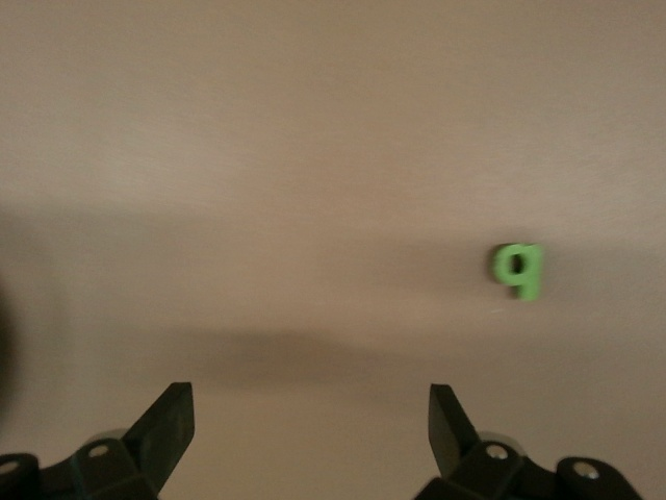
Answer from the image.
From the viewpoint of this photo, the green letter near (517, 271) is 23.3 cm away.
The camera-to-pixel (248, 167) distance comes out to 22.8 cm.
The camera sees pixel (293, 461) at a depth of 24.8 cm.
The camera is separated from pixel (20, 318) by 23.9 cm.
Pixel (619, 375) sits 24.2 cm from the camera.
